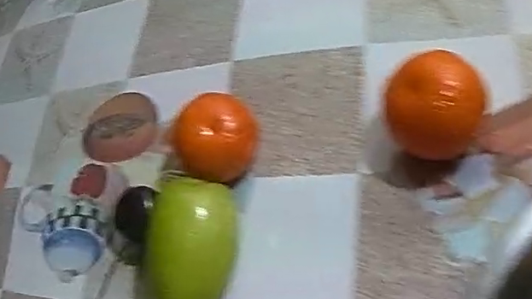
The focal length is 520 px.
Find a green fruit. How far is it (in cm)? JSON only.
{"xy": [192, 226], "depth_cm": 18.7}
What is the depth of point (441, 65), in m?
0.18
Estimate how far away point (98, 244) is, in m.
0.24
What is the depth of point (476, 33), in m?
0.22
